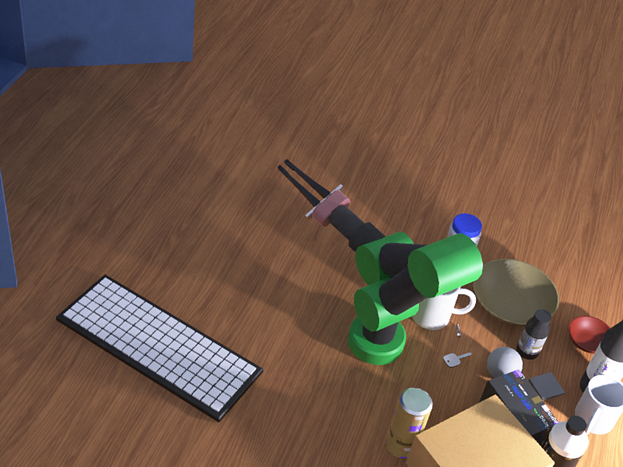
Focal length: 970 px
[request] depth from camera for the mug at x=597, y=412
Report lengths in m. No need to be exact.
[reply] 1.6 m
[request] Please give distance of the bowl at x=587, y=332 from the key at x=454, y=359. Report lengths in m. No need to be exact.
[reply] 0.3 m
[request] Which has the larger distance to the camera, the spot at pixel x=612, y=154 or the spot at pixel x=64, y=391?
[reply] The spot at pixel x=612, y=154
[request] Not the pixel distance, the real one: how far is the ball at x=503, y=361 from the mug at x=597, y=412? Report lengths in m. No need to be exact.
[reply] 0.2 m
[request] So how far is the spot at pixel x=104, y=289 from the spot at pixel x=434, y=324? Report lengths in m. No need to be exact.
[reply] 0.6 m
[request] From this vantage point, how far off is the bowl at x=587, y=332? Report lengths in m. No need to be exact.
[reply] 1.8 m
[request] What's the depth to the key at x=454, y=359? Report lengths in m. No need to be exact.
[reply] 1.8 m
[request] Camera-to-ball at x=503, y=361 range? Report lengths in m. No need to be exact.
[reply] 1.7 m
